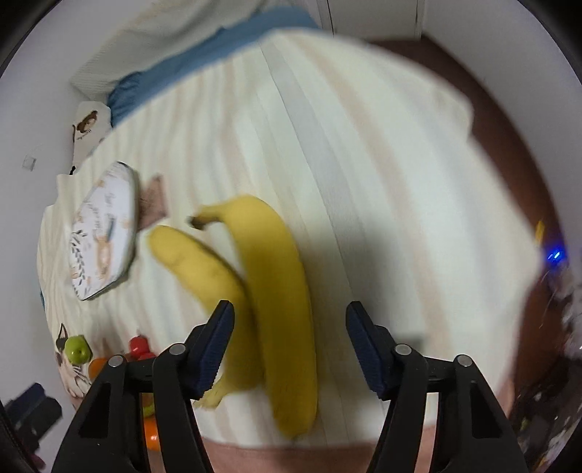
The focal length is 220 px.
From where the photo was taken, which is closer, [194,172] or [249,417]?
[249,417]

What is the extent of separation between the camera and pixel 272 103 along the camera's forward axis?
0.191m

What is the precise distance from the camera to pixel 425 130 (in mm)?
166

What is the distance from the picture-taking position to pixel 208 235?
17.8 centimetres

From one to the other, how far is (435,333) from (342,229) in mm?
112

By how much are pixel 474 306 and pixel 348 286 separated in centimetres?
11.5

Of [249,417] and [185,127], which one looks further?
[185,127]

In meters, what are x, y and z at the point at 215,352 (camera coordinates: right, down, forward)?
(-0.031, 0.044, 0.083)

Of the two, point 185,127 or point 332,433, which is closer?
point 332,433

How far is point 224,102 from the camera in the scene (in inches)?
7.97

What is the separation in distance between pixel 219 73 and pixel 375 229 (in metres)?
0.283

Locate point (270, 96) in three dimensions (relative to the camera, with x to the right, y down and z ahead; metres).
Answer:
(-0.019, -0.155, 0.193)

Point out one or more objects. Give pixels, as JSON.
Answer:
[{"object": "bananas", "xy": [276, 291]}]

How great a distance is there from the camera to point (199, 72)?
249 millimetres

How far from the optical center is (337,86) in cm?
18.8

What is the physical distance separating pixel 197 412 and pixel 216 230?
0.587 feet

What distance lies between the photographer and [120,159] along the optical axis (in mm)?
254

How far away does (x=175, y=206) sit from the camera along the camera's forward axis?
193mm
